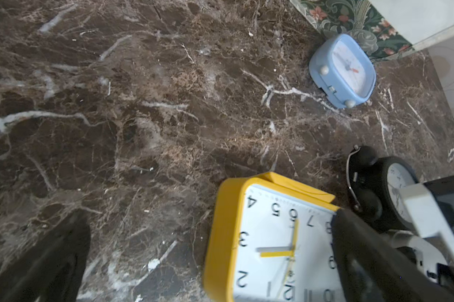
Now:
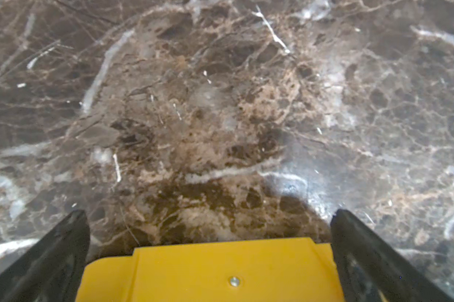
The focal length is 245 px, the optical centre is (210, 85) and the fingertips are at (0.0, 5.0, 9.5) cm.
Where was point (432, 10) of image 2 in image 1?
[247, 65]
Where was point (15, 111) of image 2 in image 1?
[67, 49]
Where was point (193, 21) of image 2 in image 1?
[156, 40]
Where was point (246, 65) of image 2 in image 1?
[176, 62]
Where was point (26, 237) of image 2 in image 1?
[48, 111]
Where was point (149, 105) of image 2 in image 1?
[131, 65]
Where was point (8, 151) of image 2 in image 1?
[56, 65]
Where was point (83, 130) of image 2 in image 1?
[97, 67]
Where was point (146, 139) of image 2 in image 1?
[127, 79]
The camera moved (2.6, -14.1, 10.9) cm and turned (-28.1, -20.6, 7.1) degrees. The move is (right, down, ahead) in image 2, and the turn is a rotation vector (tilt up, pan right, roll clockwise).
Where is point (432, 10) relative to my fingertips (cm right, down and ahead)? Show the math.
Match in image 1: (247, 65)
Lens distortion: small
Without the rotation = (247, 65) rotated by (28.1, 20.6, -7.1) degrees = (355, -102)
Disparity in y = -102 - 10 = -112 px
Pixels from centre = -102 - 85 = -187 px
Depth = (focal length × move down - pixels from centre × move ahead) / disparity = (245 × (-14.1) - (-187) × 10.9) / (-112) = (-3454.5 - (-2038.3)) / (-112) = -1416.2 / (-112) = 12.6 cm
Right of the camera ≈ 11.5 cm
Down from the camera ≈ -3.6 cm
Offset = (right, down, depth) - fingertips = (11.5, -3.6, 12.6) - (0.0, 5.0, 9.5) = (11.5, -8.6, 3.1) cm
Is that point where the fingertips would close? no
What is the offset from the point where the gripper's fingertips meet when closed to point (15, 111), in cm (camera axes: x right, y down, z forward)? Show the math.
Match in image 1: (67, 49)
Lens distortion: small
Without the rotation = (67, 49) rotated by (28.1, 20.6, -7.1) degrees = (143, -64)
Disparity in y = -64 - 111 = -175 px
Pixels from centre = -64 - 85 = -149 px
Depth = (focal length × move down - pixels from centre × move ahead) / disparity = (245 × (-14.1) - (-149) × 10.9) / (-175) = (-3454.5 - (-1624.1)) / (-175) = -1830.4 / (-175) = 10.5 cm
Right of the camera = (x - centre x) × depth / focal length = (15 - 210) × 10.5 / 245 = -8.4 cm
Down from the camera = (y - centre y) × depth / focal length = (111 - 85) × 10.5 / 245 = 1.1 cm
Offset = (right, down, depth) - fingertips = (-8.4, 1.1, 10.5) - (0.0, 5.0, 9.5) = (-8.4, -3.9, 1.0) cm
Is that point where the fingertips would close? no
